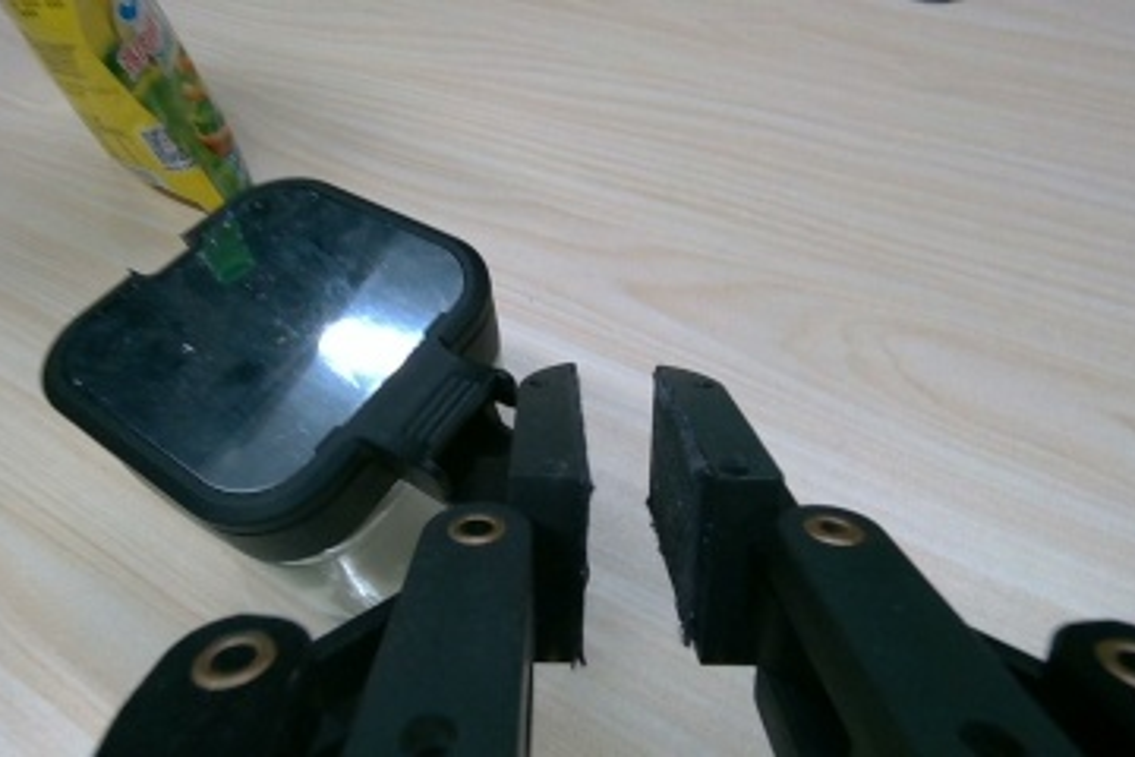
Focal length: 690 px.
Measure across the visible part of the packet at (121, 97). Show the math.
Physical size ≈ 4.6 cm
Edge pixels: (85, 122), (187, 53)
Apparent size = √((187 - 85)² + (122 - 53)²) = 123 px
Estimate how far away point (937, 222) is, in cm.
26.2
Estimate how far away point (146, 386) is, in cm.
13.0
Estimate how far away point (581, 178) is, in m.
0.29
